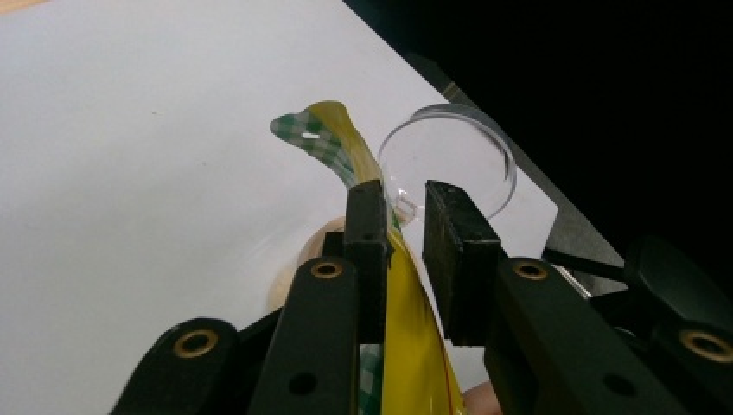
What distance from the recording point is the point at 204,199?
11.60 inches

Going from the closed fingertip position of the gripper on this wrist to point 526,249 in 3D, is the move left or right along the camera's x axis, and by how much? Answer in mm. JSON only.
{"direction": "right", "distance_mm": 174}

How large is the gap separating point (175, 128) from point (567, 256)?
1.356 meters

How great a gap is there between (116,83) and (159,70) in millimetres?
37

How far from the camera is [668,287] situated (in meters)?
0.353

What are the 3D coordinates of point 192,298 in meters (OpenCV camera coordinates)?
(-0.122, 0.065, 0.264)

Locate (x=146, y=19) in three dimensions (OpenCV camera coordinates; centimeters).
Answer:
(-19.8, -16.9, 33.6)

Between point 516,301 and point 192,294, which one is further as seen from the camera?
point 192,294

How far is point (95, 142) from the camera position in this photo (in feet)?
0.906

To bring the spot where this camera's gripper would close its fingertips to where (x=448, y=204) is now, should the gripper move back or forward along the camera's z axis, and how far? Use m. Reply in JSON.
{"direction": "back", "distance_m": 0.017}

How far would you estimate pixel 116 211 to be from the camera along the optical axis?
0.867 ft

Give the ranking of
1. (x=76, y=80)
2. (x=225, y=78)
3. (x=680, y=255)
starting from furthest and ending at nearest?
(x=680, y=255)
(x=225, y=78)
(x=76, y=80)

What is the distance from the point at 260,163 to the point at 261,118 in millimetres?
48

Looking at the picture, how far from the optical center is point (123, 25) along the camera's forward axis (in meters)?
0.324

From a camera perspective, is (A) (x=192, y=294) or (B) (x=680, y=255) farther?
(B) (x=680, y=255)

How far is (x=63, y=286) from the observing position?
23.4 cm

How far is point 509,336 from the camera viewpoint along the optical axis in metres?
0.071

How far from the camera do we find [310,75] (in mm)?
394

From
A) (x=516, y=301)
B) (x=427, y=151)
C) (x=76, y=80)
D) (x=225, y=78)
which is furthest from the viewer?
(x=225, y=78)

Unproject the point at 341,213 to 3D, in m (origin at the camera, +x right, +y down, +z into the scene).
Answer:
(-0.021, 0.006, 0.343)

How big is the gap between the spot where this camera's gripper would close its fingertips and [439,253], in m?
0.022

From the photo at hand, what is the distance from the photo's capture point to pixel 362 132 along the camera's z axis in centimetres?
39.5

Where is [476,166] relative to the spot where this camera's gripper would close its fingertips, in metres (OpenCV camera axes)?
(0.051, -0.029, 0.096)

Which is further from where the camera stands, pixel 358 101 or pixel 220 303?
pixel 358 101

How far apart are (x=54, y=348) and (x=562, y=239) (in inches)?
62.37

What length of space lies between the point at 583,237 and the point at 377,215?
1.639m

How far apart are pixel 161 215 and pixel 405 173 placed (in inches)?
7.23
